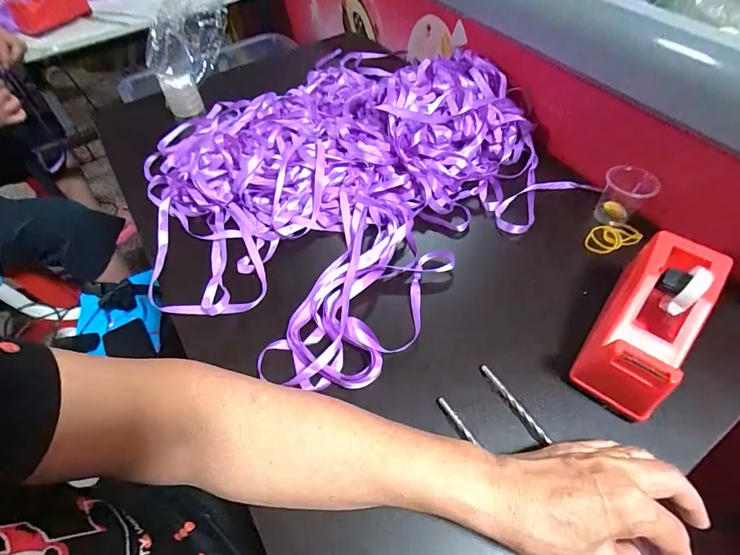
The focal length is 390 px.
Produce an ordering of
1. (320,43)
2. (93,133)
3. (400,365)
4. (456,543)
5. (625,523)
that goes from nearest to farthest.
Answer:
(625,523) → (456,543) → (400,365) → (320,43) → (93,133)

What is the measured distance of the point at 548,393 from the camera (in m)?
0.544

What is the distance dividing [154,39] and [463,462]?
26.11 inches

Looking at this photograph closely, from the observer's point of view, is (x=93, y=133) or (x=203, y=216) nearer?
(x=203, y=216)

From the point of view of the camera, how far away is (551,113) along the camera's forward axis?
1.774 ft

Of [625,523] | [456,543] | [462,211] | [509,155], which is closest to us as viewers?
[625,523]

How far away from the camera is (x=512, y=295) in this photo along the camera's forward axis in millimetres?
519

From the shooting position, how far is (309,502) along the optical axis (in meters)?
0.270

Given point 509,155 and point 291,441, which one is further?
point 509,155

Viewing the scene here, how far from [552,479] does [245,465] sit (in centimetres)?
20.0

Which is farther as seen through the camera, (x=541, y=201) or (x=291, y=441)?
(x=541, y=201)

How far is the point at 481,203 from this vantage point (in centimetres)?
47.5

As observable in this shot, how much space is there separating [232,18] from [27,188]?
850 mm

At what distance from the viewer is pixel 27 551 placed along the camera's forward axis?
18.9cm

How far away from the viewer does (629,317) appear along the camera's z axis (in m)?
0.318

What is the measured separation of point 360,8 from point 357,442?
2.884 ft

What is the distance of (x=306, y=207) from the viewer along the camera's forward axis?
45.8 centimetres

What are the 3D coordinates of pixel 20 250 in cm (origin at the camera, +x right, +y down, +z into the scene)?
(-84.9, -6.7, 92.2)

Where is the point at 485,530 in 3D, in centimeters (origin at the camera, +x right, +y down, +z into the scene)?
(7.2, 15.9, 25.1)

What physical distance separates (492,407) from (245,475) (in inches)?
16.73

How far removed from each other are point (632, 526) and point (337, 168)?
1.350 feet

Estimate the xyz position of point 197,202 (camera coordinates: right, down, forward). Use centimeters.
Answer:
(-20.9, -9.2, 46.5)

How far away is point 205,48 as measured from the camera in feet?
1.920
